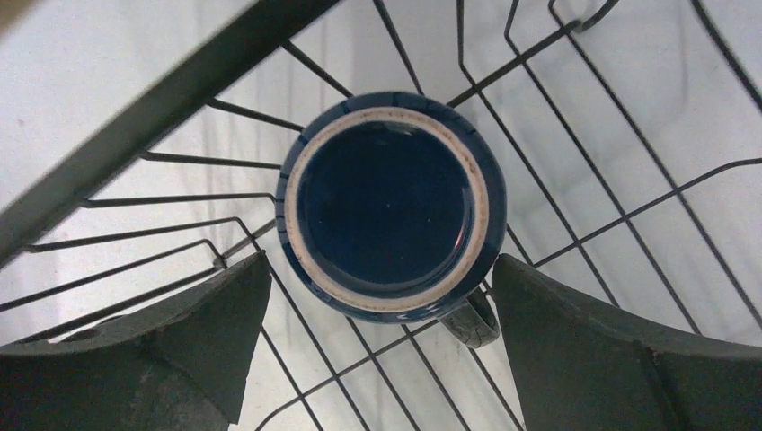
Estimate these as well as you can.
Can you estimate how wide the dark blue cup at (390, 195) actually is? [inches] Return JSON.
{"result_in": 3.1}
